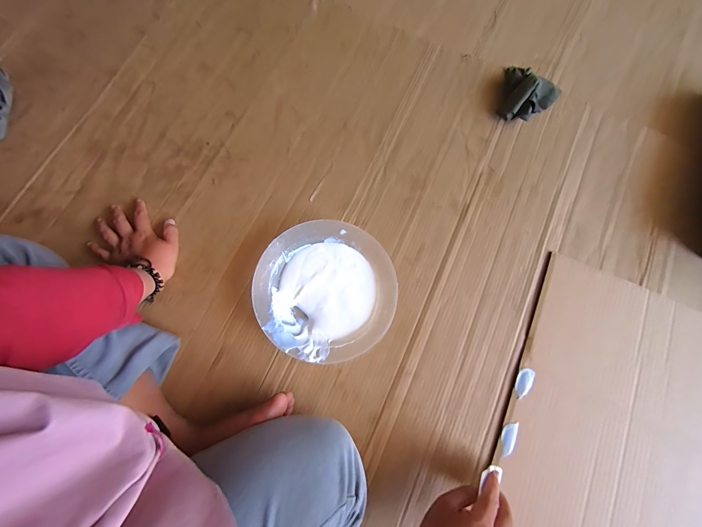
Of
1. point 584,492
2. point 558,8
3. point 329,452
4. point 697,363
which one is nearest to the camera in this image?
point 329,452

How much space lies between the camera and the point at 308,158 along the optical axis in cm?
57.2

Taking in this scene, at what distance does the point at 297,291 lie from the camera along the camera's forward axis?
49.9 cm

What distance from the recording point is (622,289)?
1.711ft

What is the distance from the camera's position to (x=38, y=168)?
542mm

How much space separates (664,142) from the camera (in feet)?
1.939

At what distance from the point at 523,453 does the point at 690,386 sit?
28.6cm

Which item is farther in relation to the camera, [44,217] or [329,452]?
[44,217]

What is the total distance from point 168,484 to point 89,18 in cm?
84.4

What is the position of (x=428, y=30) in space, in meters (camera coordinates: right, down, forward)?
(0.160, -0.479, 0.641)

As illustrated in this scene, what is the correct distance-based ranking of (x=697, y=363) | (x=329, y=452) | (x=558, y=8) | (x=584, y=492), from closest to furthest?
1. (x=329, y=452)
2. (x=584, y=492)
3. (x=697, y=363)
4. (x=558, y=8)

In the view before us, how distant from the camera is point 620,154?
1.933 feet

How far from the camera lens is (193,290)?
0.503 m

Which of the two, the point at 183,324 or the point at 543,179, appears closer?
the point at 183,324

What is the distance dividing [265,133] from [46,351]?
1.467 feet

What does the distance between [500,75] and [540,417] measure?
61.4 cm

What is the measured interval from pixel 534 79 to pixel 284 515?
74.3 centimetres

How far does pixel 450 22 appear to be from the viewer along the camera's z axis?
65.0 cm

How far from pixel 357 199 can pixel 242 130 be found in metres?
0.251

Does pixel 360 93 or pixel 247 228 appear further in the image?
pixel 360 93

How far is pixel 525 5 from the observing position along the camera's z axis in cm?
66.3

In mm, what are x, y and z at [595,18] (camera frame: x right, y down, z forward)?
(512, -513, 652)

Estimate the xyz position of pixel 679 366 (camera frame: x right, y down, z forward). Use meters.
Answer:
(0.519, 0.163, 0.492)
